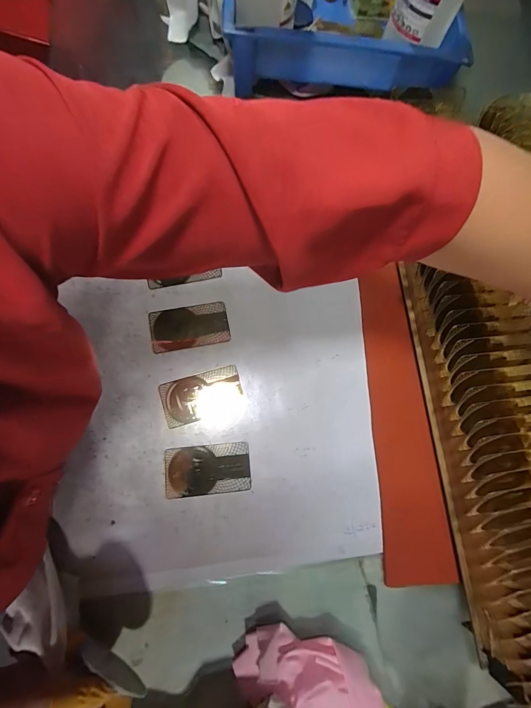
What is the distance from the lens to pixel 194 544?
1.098 ft

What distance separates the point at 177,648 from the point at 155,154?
0.401 m

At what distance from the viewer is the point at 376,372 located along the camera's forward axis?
1.263ft

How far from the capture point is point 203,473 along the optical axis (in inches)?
13.68

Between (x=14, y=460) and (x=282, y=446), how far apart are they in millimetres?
236

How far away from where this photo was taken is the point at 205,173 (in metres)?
0.139

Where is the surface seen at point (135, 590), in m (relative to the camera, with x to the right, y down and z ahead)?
(-0.124, 0.224, 0.320)

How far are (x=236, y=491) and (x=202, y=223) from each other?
0.279 m

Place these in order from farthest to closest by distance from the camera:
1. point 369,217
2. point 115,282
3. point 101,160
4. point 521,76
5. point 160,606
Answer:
point 521,76
point 115,282
point 160,606
point 369,217
point 101,160

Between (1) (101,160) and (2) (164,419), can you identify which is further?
(2) (164,419)

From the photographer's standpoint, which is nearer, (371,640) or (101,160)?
(101,160)

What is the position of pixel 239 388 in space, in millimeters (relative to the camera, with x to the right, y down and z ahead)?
(-29, 38, 373)

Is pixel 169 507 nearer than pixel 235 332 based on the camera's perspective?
Yes

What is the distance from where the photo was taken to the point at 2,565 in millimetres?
211

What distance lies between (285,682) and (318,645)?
41 mm

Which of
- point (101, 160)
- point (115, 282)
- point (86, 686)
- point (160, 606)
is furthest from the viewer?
point (115, 282)

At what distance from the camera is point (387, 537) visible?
351 mm

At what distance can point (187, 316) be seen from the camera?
0.389 m

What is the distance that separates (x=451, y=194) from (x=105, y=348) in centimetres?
34.4

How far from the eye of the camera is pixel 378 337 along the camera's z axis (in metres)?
0.394

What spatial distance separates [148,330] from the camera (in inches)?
15.00

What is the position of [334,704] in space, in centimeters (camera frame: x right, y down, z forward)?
(6.0, 30.6, 29.5)

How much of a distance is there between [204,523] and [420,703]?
272 millimetres
